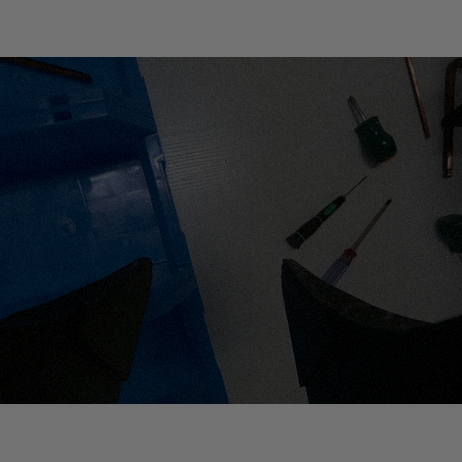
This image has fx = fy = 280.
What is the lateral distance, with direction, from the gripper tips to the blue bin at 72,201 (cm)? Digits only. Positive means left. 15.7
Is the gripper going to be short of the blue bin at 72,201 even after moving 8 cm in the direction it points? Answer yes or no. yes
